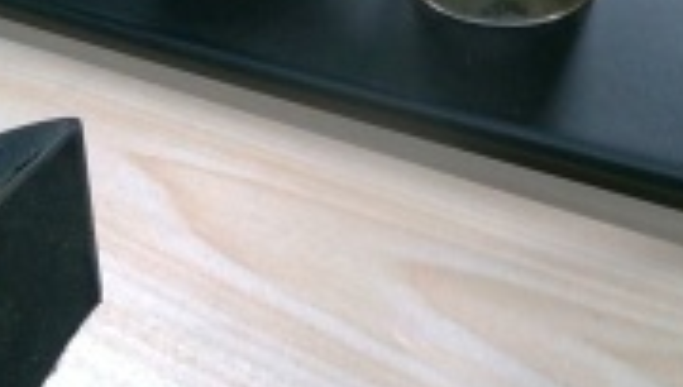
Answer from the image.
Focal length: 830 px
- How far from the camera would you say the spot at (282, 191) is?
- 22.3 cm.
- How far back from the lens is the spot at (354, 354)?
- 18.8 cm.
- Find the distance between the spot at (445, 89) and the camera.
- 23.6 cm.
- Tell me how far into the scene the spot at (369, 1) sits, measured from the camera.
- 26.9 cm.
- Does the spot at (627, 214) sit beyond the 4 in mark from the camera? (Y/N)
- Y.
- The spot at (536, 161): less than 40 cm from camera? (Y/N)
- Y.
